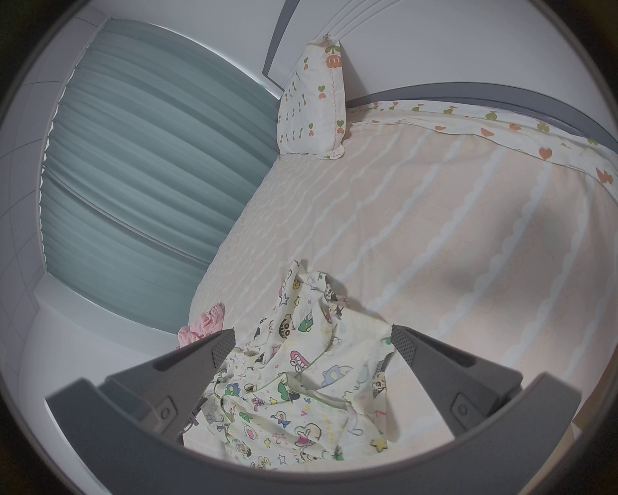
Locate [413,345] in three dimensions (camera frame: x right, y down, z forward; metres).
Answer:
(0.048, 0.045, 0.062)

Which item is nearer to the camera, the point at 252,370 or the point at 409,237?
the point at 409,237

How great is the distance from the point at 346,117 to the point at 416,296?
0.702m

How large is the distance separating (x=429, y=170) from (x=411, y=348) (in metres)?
0.282

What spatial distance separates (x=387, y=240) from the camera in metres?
0.238

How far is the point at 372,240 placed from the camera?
25.7 centimetres

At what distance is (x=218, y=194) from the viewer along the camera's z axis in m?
1.342

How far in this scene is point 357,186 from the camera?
340 millimetres

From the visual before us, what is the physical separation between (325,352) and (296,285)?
14.9 centimetres

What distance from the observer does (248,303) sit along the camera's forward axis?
48.8 cm

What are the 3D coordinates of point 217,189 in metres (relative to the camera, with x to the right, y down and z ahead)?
(-0.809, -0.520, 1.312)

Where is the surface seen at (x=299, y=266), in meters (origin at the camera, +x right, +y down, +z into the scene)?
(-0.020, 0.042, 0.363)

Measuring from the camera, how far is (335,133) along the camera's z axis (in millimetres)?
455

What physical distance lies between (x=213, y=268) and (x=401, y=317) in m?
1.261

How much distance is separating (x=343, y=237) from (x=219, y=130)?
143.7cm

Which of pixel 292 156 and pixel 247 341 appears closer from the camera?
pixel 247 341

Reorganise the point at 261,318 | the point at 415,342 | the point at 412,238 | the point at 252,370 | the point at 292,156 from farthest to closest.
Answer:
the point at 292,156
the point at 261,318
the point at 252,370
the point at 412,238
the point at 415,342

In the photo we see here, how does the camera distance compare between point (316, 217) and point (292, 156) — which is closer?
point (316, 217)

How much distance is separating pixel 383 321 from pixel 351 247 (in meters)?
0.134

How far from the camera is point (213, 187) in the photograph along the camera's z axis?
129.2cm

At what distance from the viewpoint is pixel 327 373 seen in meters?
0.212

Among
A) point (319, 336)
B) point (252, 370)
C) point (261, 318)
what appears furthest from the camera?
point (261, 318)

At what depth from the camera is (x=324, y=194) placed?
42.3cm
